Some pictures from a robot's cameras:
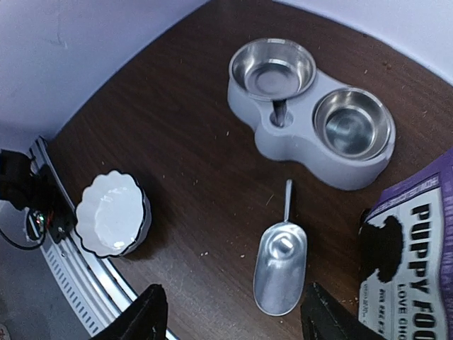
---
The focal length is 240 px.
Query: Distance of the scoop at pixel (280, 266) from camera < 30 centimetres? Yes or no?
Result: Yes
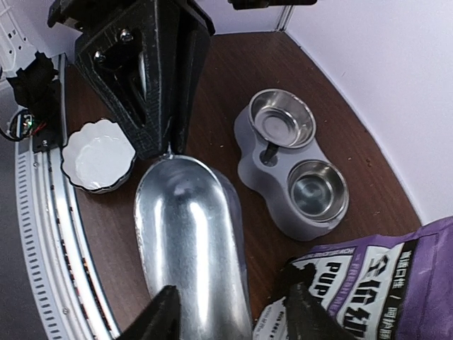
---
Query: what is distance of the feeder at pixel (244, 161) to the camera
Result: It's roughly 42.8 centimetres from the lens.
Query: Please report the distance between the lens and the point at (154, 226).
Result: The depth is 11.4 centimetres.
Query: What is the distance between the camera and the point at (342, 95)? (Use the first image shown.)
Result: 33.2 centimetres or so.
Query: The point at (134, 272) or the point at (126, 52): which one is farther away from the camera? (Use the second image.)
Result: That would be the point at (134, 272).
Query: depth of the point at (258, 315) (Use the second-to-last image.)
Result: 27.5 centimetres or so.
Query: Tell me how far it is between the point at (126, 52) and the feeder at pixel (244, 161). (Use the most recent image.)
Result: I get 33.4 centimetres.
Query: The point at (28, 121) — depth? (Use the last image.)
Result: It's 38.3 centimetres away.
